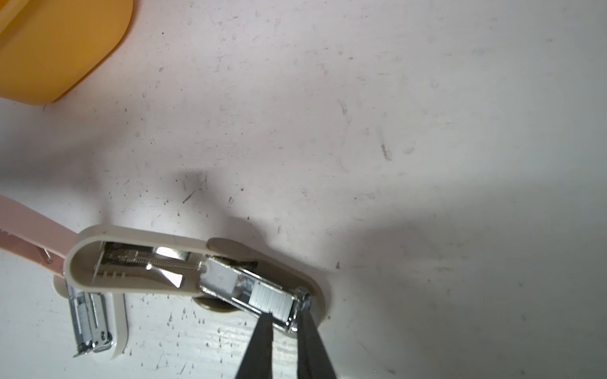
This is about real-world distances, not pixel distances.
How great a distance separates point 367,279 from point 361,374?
4.0 centimetres

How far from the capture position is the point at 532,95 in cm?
11.8

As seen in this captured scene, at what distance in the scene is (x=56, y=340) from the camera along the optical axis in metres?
0.182

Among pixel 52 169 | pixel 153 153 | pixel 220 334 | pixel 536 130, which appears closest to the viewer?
pixel 536 130

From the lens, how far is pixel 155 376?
157mm

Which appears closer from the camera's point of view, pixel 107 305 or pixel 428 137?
pixel 428 137

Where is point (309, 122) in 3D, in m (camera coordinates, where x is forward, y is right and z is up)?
(0.144, 0.003, 0.035)

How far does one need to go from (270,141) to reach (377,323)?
103 mm

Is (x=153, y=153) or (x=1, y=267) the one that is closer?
(x=153, y=153)

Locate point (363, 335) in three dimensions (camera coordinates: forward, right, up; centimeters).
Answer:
(12.8, 2.8, -6.4)

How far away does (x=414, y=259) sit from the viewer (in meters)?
0.125

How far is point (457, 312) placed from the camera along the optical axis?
11.9cm

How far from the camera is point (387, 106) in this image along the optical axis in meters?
0.134

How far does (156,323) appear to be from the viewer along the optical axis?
160 mm

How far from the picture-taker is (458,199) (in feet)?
0.402

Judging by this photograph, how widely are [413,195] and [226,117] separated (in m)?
0.115

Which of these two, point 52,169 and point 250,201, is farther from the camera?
point 52,169

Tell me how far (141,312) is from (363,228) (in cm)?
15.0

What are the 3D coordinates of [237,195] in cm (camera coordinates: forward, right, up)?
(15.2, -3.9, -0.3)

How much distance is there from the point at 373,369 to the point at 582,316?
82 mm

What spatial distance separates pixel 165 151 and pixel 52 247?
81 mm

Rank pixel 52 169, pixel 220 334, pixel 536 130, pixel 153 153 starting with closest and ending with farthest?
pixel 536 130 → pixel 220 334 → pixel 153 153 → pixel 52 169

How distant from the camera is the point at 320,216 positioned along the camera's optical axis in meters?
0.138
